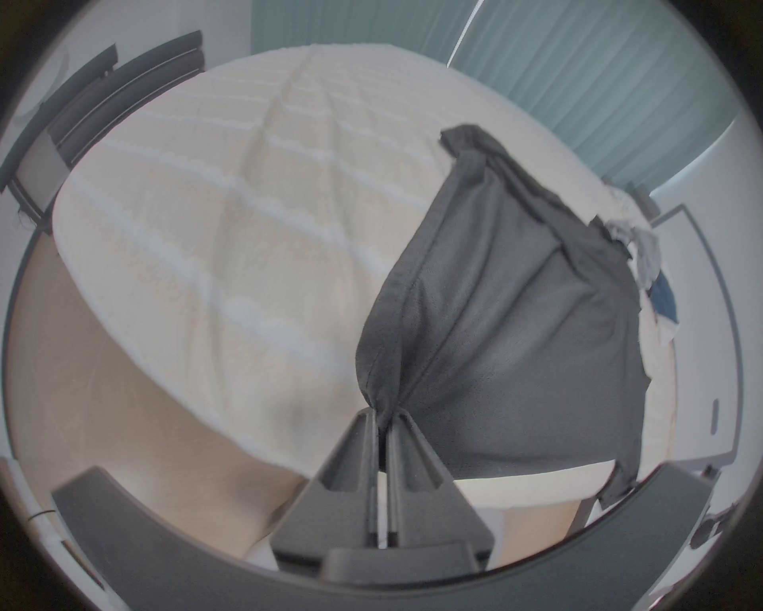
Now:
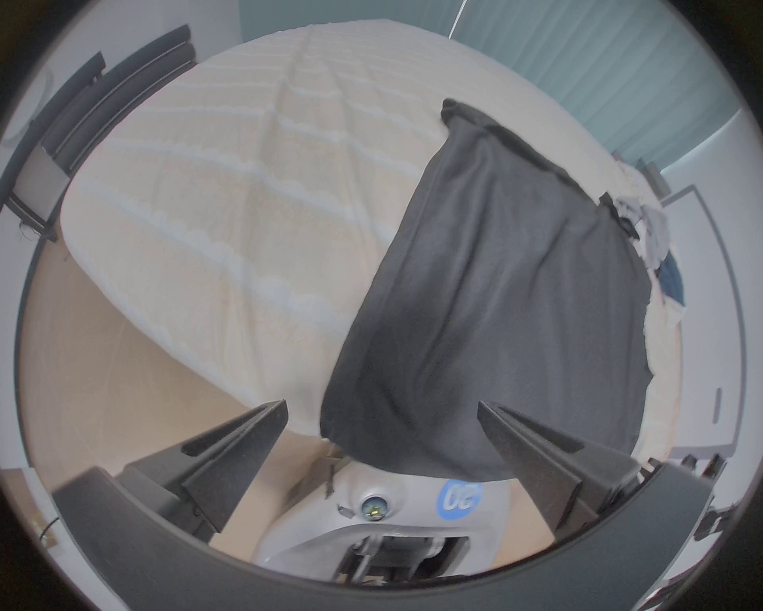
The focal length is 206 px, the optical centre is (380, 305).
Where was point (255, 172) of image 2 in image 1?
[236, 187]
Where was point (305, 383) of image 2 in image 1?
[271, 413]
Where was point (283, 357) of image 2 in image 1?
[249, 383]
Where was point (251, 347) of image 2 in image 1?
[217, 371]
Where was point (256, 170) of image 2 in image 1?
[237, 185]
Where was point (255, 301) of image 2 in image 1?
[223, 322]
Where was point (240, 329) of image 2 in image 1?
[206, 351]
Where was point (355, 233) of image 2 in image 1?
[332, 254]
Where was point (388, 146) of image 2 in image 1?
[374, 166]
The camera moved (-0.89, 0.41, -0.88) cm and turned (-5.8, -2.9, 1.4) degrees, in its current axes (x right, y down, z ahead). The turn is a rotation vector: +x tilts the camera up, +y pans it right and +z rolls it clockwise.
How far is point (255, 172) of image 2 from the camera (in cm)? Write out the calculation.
Same point in image 1: (236, 187)
Lens distortion: too large to triangulate
Estimated depth ≈ 13.2 cm
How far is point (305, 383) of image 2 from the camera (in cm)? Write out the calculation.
Same point in image 1: (271, 413)
Lens distortion: too large to triangulate
Estimated depth ≈ 11.6 cm
